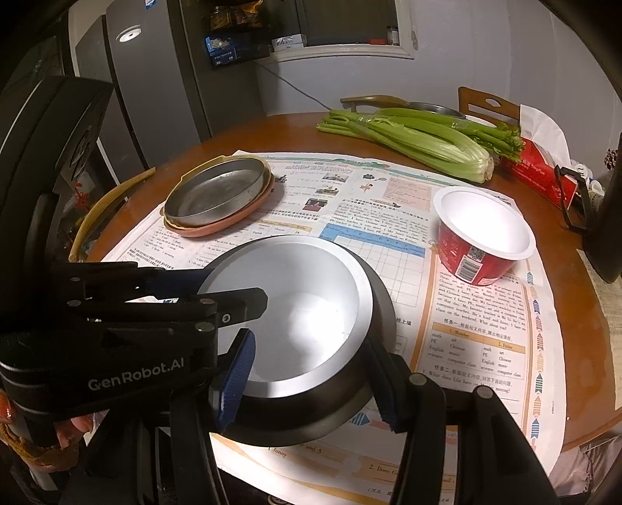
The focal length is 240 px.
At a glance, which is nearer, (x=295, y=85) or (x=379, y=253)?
(x=379, y=253)

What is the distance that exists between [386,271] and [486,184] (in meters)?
0.285

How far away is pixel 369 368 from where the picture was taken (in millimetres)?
95

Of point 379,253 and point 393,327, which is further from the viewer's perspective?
point 379,253

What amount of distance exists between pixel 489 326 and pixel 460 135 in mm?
299

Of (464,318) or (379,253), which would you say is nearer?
(464,318)

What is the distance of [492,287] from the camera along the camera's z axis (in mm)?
174

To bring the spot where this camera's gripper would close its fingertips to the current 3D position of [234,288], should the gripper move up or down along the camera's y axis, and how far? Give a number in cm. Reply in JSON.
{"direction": "up", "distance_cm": 2.4}

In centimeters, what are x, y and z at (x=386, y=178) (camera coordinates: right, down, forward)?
(11.0, -13.2, 30.7)

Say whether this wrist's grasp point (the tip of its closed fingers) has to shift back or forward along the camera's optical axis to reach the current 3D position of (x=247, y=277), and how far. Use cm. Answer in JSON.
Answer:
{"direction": "forward", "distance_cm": 3.7}

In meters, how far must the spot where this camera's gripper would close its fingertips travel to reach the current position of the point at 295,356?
0.037

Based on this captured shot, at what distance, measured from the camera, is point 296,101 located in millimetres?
1196

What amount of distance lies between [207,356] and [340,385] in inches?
2.44

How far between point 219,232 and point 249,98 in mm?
1279

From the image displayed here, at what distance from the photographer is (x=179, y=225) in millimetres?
243

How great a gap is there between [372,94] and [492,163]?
116.2 cm

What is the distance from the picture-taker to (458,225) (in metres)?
0.205

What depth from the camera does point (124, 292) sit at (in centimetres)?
11.2

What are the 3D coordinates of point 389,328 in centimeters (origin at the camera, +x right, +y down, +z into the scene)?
(4.5, 3.1, 12.3)

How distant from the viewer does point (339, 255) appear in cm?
14.7

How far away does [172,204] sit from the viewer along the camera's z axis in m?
0.273

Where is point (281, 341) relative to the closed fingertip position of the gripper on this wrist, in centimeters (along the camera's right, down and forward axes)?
(-2.1, 1.4, 3.7)

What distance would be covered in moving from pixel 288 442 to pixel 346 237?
0.623ft

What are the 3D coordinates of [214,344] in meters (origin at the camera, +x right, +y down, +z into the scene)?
(-0.032, 0.025, 0.074)

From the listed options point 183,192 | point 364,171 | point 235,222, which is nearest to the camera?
point 235,222

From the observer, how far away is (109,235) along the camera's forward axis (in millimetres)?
324

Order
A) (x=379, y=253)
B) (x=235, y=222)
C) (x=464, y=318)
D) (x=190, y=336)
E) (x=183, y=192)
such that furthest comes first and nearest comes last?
(x=183, y=192) > (x=235, y=222) > (x=379, y=253) > (x=464, y=318) > (x=190, y=336)
